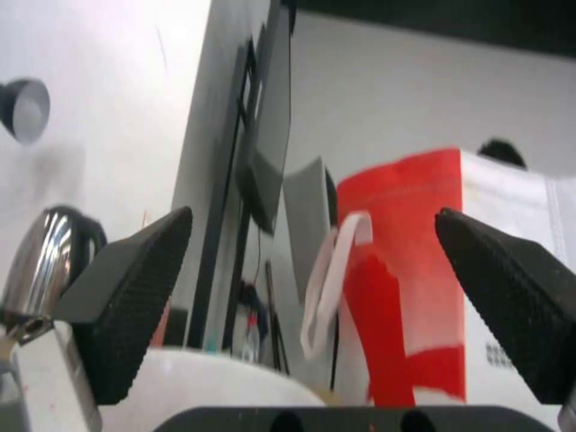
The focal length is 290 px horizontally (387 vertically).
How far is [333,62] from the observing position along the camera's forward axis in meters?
2.902

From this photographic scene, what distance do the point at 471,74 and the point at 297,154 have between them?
5.718 feet

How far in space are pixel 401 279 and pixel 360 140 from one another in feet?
8.625

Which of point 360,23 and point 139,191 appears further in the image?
point 360,23

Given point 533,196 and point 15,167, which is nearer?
point 533,196

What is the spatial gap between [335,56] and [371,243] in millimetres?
2912

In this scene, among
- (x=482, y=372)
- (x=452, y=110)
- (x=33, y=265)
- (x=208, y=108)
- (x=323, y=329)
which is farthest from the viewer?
(x=452, y=110)

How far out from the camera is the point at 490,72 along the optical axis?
2735 mm

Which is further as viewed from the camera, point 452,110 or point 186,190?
point 452,110

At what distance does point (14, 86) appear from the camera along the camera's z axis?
2.146 ft

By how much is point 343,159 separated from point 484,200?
101.78 inches

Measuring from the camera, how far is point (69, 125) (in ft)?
2.649

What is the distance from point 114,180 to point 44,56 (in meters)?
0.345

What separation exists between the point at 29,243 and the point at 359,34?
9.711 feet

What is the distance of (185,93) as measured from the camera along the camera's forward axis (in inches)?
30.81

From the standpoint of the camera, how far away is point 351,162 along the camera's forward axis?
273.6 centimetres

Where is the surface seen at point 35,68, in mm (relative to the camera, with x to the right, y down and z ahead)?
(-714, -312, 822)

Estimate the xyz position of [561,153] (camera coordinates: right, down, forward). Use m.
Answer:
(2.443, -0.410, 2.592)

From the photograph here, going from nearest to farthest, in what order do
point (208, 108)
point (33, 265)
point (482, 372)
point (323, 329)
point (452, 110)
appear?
point (482, 372) → point (323, 329) → point (33, 265) → point (208, 108) → point (452, 110)

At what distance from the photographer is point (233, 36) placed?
1036 millimetres

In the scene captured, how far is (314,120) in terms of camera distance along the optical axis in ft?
9.291

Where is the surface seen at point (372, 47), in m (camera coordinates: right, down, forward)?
(0.831, -1.251, 2.890)

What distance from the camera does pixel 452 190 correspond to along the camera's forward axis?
236 millimetres
